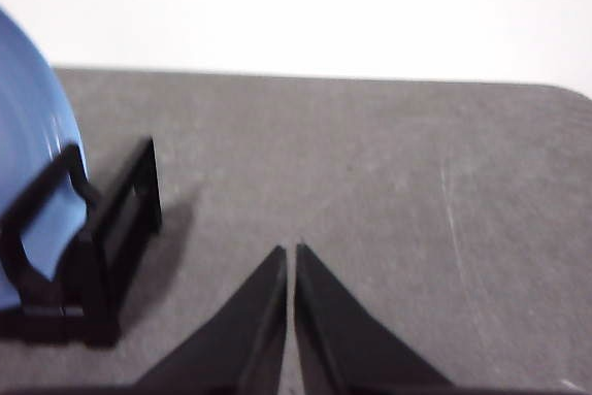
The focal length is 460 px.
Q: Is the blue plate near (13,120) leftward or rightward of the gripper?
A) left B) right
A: A) left
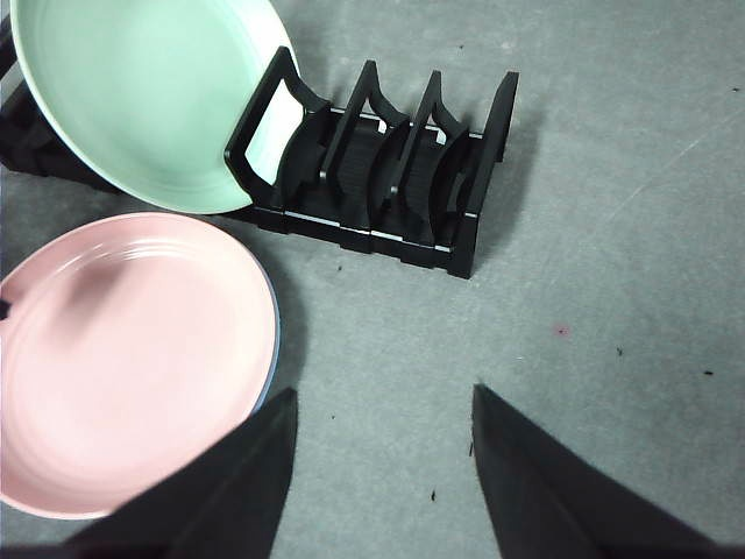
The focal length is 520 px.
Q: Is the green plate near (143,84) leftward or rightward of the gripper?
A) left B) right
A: A) left
